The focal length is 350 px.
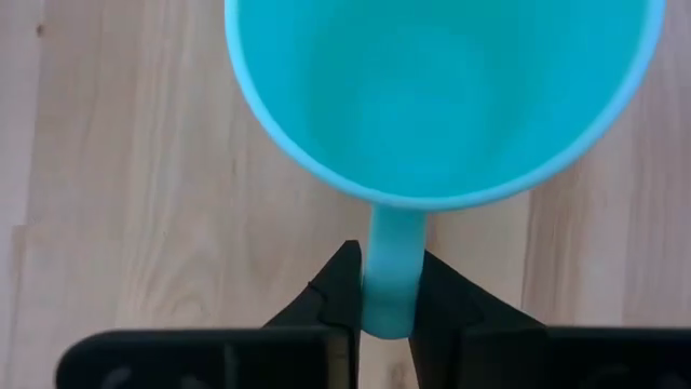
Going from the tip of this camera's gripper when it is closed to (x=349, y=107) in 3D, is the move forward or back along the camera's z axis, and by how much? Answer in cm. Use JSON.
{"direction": "forward", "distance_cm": 2.2}

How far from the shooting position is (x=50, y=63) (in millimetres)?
165

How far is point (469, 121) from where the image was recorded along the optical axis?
131 millimetres

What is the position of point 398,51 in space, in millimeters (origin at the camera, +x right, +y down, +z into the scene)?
(20, -57, 135)

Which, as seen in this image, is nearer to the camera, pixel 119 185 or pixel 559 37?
pixel 559 37

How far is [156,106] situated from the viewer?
0.164 m

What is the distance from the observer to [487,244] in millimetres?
161

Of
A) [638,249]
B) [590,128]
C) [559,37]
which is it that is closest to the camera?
[590,128]

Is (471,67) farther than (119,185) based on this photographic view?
No

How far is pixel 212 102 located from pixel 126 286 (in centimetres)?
9.6

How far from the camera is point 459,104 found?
13.4 cm

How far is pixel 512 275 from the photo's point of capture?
0.528ft

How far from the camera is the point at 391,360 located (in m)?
0.161

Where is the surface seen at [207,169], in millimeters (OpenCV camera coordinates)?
(-66, -13, 164)

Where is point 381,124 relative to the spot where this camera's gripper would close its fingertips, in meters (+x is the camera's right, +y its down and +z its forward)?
(0.003, -0.047, 0.027)

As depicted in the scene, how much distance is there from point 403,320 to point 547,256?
109 millimetres

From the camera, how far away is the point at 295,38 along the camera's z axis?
0.344 feet

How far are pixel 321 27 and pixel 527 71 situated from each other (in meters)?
0.068

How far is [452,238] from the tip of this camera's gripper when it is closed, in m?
0.065

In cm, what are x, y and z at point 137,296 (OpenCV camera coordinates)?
(-9.9, 4.6, 16.3)

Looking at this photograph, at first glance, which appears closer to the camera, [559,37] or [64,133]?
[559,37]

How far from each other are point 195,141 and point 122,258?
6.5cm

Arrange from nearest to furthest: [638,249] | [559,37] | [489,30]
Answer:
[559,37] → [489,30] → [638,249]

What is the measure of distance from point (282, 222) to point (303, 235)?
1.2 centimetres

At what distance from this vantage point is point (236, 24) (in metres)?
0.073

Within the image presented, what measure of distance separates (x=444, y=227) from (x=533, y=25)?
8.8 centimetres

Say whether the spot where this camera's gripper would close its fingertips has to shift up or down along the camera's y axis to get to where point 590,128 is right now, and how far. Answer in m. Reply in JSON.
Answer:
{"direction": "up", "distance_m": 0.033}
